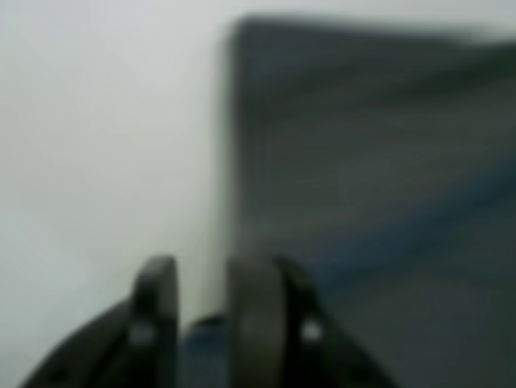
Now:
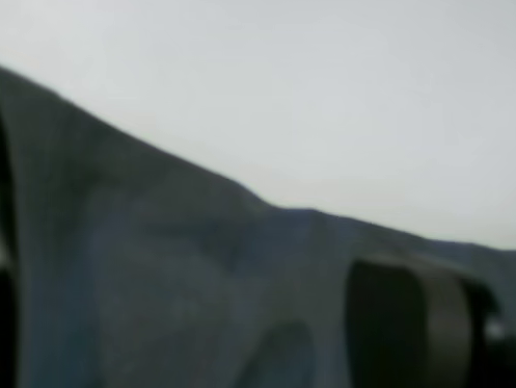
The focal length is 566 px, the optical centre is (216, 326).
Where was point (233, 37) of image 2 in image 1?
out of view
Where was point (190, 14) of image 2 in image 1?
out of view
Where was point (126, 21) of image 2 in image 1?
out of view
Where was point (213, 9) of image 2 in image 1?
out of view
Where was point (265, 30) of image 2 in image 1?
out of view
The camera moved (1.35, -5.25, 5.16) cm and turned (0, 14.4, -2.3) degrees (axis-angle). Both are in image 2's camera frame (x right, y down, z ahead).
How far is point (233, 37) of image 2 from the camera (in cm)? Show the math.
In image 1: out of view, so can't triangulate
Estimated depth ≈ 13.7 cm
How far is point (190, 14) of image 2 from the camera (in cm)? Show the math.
In image 1: out of view, so can't triangulate
Estimated depth ≈ 13.3 cm
